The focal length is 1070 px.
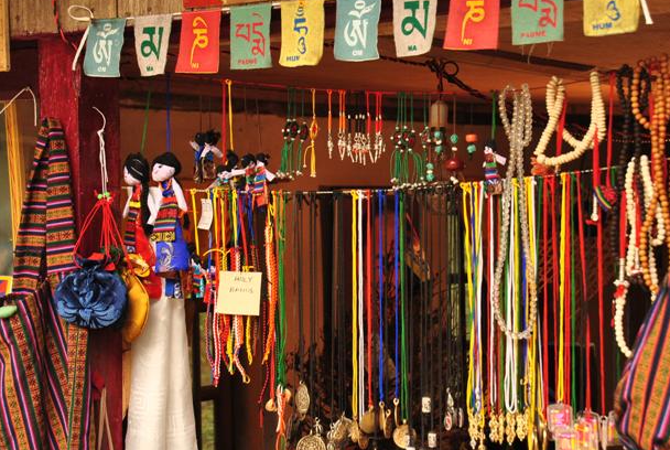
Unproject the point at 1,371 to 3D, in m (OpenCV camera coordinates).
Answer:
(-0.98, 0.43, 3.17)

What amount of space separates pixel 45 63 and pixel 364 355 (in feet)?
4.40

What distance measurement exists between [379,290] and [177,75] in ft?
5.27

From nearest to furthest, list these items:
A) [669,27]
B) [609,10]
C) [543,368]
[609,10], [543,368], [669,27]

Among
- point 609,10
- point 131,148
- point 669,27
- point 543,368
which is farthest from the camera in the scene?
point 131,148

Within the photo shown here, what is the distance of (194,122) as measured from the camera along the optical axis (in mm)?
4534

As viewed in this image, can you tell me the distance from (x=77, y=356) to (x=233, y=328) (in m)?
0.47

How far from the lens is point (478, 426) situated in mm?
2904

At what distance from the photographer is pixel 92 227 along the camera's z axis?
330 centimetres

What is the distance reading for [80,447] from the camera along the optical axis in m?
3.13

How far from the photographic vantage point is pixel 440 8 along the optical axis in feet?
8.85

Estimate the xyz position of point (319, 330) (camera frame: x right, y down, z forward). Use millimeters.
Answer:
(-72, 476, 4820)

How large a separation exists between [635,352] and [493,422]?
23.7 inches

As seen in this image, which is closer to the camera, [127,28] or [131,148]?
[127,28]

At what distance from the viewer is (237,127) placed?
183 inches

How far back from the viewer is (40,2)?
10.9ft

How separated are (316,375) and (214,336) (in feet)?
1.60

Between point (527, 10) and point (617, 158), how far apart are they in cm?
203

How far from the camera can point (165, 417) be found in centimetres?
325

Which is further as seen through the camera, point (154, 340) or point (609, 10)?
point (154, 340)

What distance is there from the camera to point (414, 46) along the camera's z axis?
2.64 metres

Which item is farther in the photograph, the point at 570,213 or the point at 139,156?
the point at 139,156

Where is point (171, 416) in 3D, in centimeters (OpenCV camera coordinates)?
(-50, 58, 327)
